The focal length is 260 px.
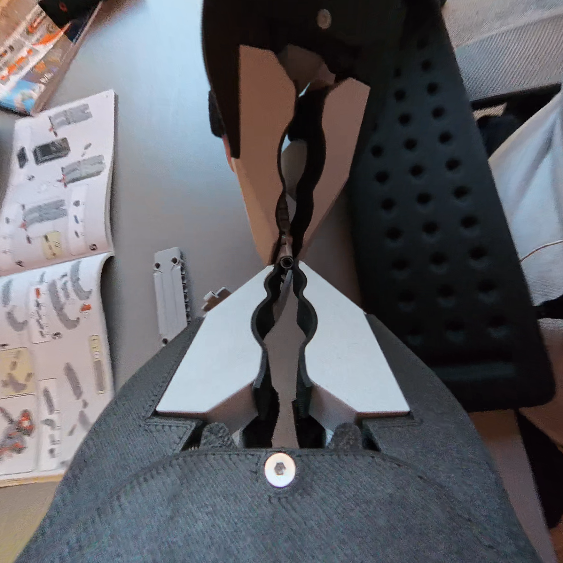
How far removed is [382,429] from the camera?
58 millimetres

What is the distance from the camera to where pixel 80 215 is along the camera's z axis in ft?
0.806

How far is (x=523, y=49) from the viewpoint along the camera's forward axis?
0.976 ft

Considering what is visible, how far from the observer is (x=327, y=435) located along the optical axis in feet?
0.546

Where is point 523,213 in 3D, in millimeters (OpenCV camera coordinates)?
(176, -49, 183)

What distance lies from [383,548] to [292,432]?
6.04 inches

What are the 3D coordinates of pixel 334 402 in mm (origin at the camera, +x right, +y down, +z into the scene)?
(14, 31, 65)

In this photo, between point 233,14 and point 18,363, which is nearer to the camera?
point 233,14

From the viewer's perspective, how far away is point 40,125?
294 millimetres

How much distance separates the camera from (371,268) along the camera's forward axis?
17.3 cm

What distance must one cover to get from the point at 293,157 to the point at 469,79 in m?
0.297

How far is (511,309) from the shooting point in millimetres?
150

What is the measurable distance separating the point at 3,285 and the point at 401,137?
356mm

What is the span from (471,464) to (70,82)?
0.453 metres

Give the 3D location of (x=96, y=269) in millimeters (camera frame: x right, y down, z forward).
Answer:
(-155, -9, 221)

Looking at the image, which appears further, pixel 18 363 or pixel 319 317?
pixel 18 363

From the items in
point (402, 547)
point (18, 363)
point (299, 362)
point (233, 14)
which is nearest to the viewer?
point (402, 547)

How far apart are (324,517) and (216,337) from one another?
2.26 inches

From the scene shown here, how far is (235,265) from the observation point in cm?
21.4

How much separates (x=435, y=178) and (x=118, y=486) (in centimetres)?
21.7

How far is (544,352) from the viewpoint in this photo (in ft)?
0.470

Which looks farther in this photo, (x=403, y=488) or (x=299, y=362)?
(x=299, y=362)

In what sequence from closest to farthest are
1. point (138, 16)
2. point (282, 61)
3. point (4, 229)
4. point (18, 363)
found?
point (282, 61)
point (18, 363)
point (4, 229)
point (138, 16)
